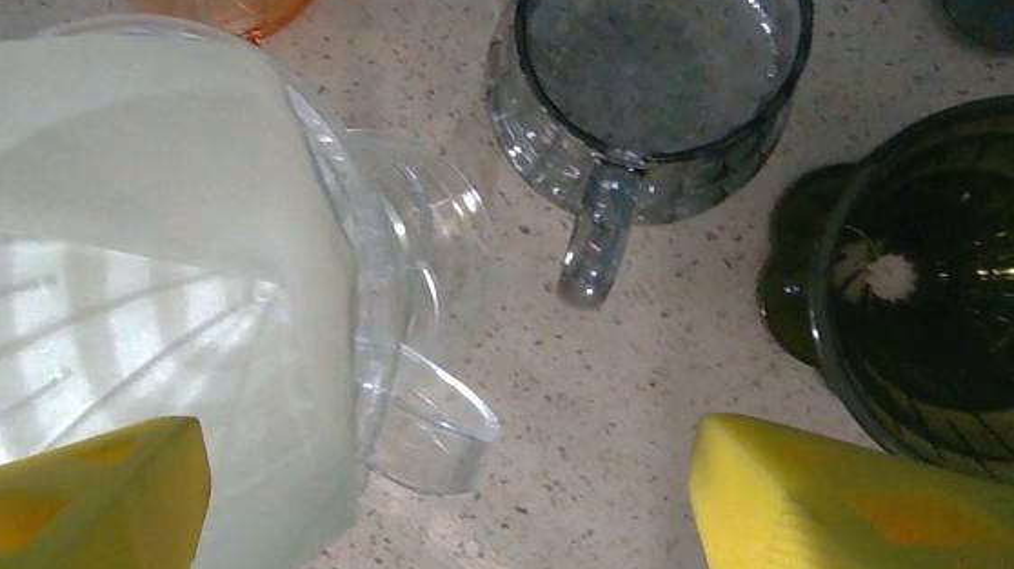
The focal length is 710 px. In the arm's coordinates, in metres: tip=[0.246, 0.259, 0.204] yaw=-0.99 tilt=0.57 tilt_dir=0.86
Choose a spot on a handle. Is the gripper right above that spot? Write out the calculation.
Handle: pixel (598, 242)
Going straight down, the gripper lands at: (527, 314)
Error right in the picture ≈ 0.024 m
Error up in the picture ≈ 0.028 m
Picture right, in the arm's axes = (cos(yaw), sin(yaw)) = (cos(-0.99), sin(-0.99)) = (0.549, -0.836)
Picture up, in the arm's axes = (-sin(yaw), cos(yaw)) = (0.836, 0.549)
Move = error right * picture right + error up * picture up = 0.024 * (0.549, -0.836) + 0.028 * (0.836, 0.549) = (0.037, -0.005) m
Goal = tip + move = (0.246, 0.259) + (0.037, -0.005) = (0.283, 0.254) m
Length of the move = sqrt(0.037^2 + (-0.005)^2) = 0.037 m
Lined up (within 0.02 m)? 0.037 >= 0.02, so no
